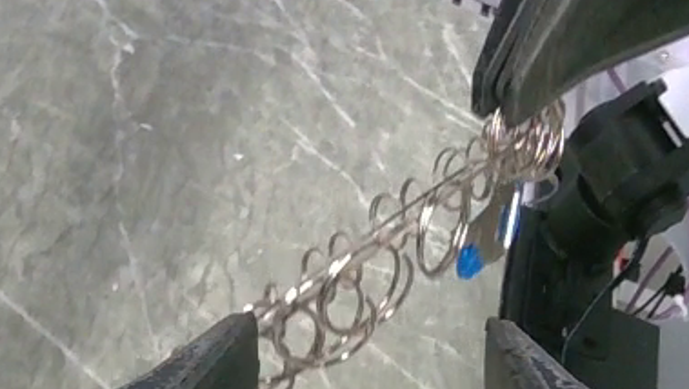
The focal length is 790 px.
the spot at pixel column 582, row 331 observed depth - 55.6 cm.
camera-to-spot at pixel column 33, row 211 distance - 51.0 cm.
the spot at pixel column 73, row 299 → the spot at pixel column 439, row 129 length - 31.4 cm.
camera depth of the spot at pixel column 73, row 299 - 48.4 cm.
the spot at pixel column 151, row 239 z distance from camera - 52.2 cm.
the spot at pixel column 439, row 129 compared to the spot at pixel column 59, row 106, nearer - The spot at pixel column 59, row 106.
viewer distance to the spot at pixel column 357, row 59 - 66.8 cm.
